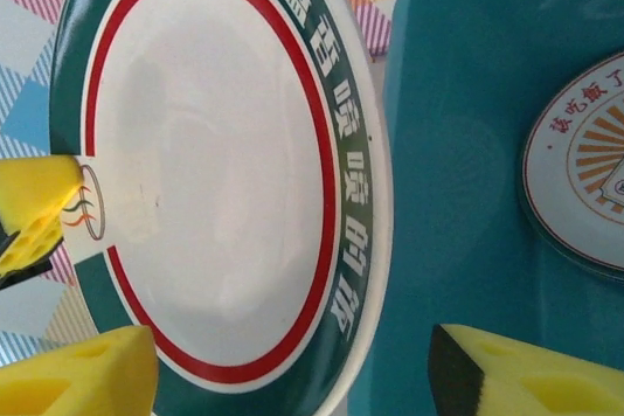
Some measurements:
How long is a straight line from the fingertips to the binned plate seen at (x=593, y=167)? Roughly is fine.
Roughly 33 centimetres.

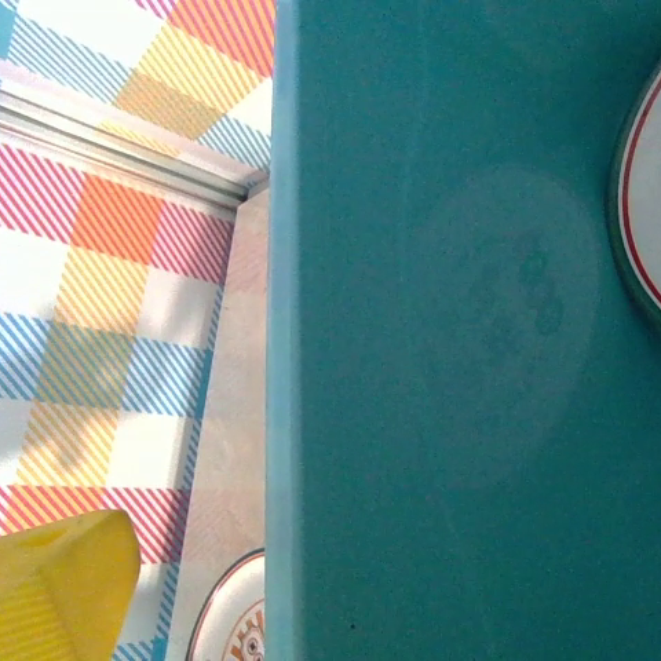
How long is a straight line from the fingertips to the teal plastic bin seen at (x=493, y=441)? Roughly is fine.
Roughly 6 centimetres.

